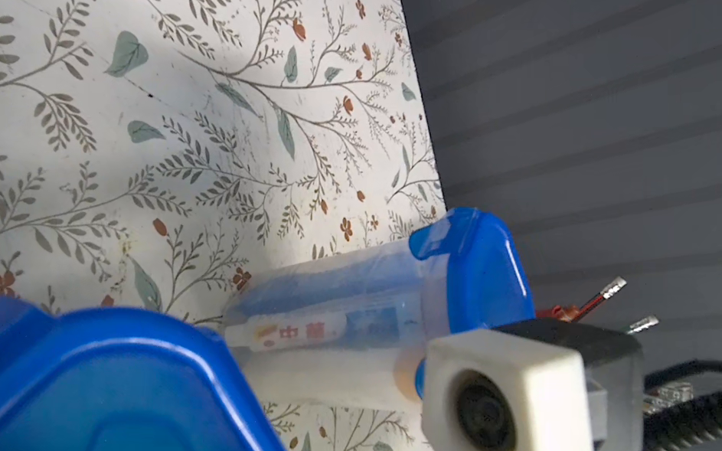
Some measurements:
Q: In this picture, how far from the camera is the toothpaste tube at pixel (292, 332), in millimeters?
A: 259mm.
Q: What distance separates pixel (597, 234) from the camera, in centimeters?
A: Estimated at 58.9cm.
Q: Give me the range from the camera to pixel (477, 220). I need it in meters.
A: I'd say 0.229m.
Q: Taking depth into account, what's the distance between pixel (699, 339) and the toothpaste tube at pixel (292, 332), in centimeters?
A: About 47.0cm apart.
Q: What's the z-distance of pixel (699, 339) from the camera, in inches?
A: Pixel (699, 339) sits about 22.1in away.
